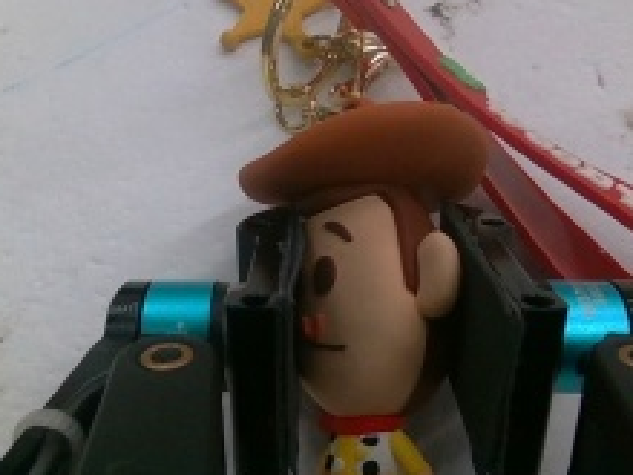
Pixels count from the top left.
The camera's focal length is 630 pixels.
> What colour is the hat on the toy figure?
The hat is brown.
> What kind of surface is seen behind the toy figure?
A plain white surface
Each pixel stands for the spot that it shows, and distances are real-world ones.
> Next, the distance between the point at (53, 329) and the point at (504, 358). Spell it out.
eight centimetres
> Based on this photo, what's the distance between the point at (536, 323) and the small cowboy figure keychain @ (372, 297)? Spell it out.
two centimetres
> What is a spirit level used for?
It is used to check whether a surface is perfectly horizontal or vertical.
> So which is further, the small cowboy figure keychain @ (372, 297) or the point at (527, 67)?
the point at (527, 67)
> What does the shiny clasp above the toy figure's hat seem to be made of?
Gold-coloured metal
> If I'm looking through this camera, how far away is the point at (53, 329)? Spell it out.
eleven centimetres
